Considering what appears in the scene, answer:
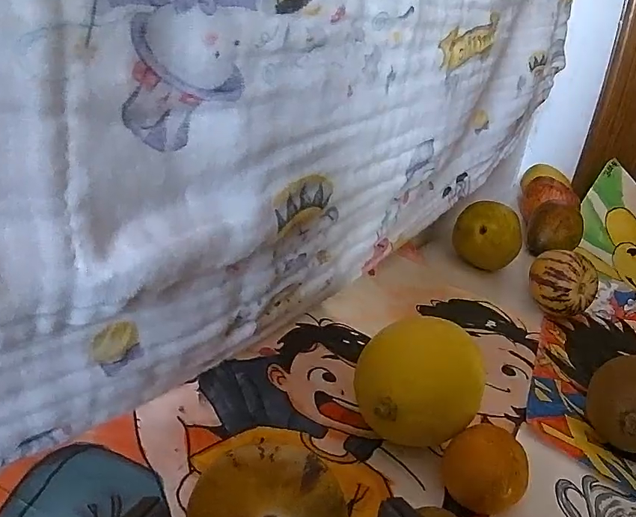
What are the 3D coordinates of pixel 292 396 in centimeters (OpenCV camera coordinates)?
(-1.1, 6.1, 24.2)

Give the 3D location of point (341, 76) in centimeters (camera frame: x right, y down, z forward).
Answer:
(0.9, -6.2, 18.2)

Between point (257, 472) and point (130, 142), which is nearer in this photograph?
point (130, 142)

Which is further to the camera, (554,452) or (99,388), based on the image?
(554,452)

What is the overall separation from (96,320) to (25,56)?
6.9cm

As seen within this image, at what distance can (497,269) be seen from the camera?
1.398 ft

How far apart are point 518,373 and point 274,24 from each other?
0.246m

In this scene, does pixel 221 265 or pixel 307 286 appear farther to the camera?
pixel 307 286

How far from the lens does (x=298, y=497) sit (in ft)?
0.463

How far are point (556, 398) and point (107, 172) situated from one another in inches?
10.80

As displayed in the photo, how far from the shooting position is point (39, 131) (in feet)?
0.329

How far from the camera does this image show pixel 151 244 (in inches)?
5.32

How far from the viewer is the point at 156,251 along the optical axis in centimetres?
13.7

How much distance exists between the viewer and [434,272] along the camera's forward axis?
39.2 centimetres

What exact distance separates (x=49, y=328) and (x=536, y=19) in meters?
0.405

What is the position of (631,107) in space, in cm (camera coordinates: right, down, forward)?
(37.6, -20.0, 58.0)

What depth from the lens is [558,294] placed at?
370 millimetres

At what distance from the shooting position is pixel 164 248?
0.457ft

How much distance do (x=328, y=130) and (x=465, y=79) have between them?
123 millimetres

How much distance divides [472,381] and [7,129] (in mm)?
189

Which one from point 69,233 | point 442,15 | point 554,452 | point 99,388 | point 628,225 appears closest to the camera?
point 69,233

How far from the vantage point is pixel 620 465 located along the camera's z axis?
0.251 metres

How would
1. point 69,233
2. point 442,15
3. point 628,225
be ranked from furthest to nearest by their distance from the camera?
point 628,225 > point 442,15 > point 69,233
